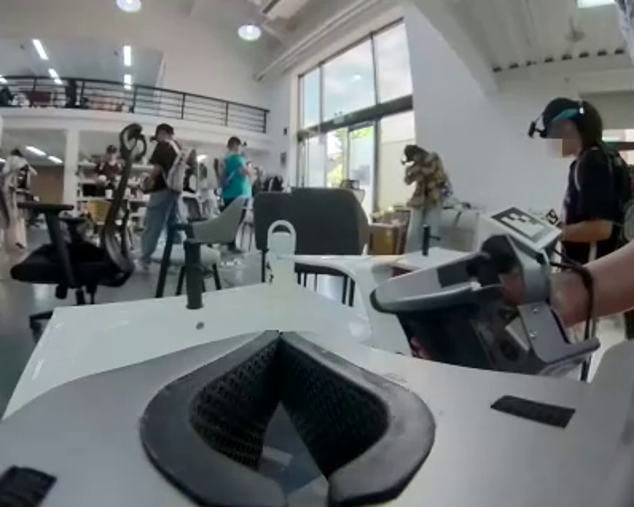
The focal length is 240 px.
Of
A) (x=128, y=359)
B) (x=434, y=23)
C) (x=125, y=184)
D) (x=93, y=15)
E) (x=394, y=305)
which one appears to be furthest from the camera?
(x=93, y=15)

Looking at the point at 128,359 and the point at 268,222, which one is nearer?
the point at 128,359

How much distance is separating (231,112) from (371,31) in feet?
12.879

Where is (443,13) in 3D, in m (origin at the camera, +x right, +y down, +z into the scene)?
(1.121, -1.817, 1.284)

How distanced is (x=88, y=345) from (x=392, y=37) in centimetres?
556.1

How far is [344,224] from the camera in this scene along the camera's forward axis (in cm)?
108.6

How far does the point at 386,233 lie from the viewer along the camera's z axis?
3.510 meters

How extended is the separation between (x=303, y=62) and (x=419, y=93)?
3378 millimetres

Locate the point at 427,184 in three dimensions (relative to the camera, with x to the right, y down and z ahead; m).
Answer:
(1.307, -0.766, 2.675)

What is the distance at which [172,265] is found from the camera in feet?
3.563

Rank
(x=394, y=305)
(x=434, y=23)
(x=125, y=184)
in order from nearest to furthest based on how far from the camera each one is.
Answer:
(x=394, y=305), (x=125, y=184), (x=434, y=23)

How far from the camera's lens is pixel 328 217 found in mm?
1086

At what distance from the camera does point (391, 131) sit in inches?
159.27

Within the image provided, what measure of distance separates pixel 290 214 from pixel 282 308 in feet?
1.914

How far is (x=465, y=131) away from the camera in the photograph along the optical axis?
112.25 inches

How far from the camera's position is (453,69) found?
106.00 inches

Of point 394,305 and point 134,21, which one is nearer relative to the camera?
point 394,305

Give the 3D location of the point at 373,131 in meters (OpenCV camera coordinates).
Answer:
(1.152, -2.294, 4.273)

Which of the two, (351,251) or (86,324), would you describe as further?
(351,251)

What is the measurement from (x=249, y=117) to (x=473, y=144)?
212.16 inches

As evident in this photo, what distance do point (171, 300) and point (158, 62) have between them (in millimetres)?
6839

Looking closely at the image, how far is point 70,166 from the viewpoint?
317.7 cm

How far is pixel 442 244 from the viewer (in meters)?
3.107
